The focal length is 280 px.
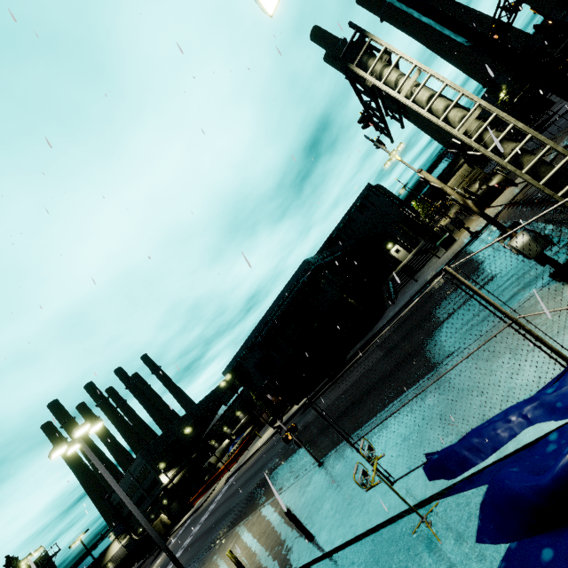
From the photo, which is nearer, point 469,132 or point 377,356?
point 469,132

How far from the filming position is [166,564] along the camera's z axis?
3203cm

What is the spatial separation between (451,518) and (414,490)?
131 centimetres

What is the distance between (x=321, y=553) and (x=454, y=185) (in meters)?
30.0

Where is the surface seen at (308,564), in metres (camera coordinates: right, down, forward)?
(0.73, 8.36, 8.45)

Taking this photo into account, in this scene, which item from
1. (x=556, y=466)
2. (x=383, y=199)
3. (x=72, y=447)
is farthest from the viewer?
(x=383, y=199)

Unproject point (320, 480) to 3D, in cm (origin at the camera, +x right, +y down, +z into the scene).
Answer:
(157, 838, 1211)

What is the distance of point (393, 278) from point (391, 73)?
31506 millimetres

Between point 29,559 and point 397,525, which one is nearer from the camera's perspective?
point 29,559

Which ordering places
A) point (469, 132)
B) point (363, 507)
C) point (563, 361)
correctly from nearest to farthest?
1. point (563, 361)
2. point (469, 132)
3. point (363, 507)

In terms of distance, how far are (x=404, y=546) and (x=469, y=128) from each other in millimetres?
10031

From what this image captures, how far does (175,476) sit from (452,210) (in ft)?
226

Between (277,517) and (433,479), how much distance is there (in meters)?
9.86

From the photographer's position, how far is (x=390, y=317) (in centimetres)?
2681

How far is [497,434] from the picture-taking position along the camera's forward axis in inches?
230

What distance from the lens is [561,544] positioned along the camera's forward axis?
12.7ft

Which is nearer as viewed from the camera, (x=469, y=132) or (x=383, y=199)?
(x=469, y=132)

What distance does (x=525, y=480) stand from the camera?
4.34 meters

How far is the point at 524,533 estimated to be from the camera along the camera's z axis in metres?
4.29

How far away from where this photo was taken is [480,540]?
4801 millimetres

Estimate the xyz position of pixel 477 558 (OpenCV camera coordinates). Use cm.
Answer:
(319, 454, 470)

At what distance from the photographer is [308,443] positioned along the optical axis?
1934 cm

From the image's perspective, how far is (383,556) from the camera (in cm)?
639
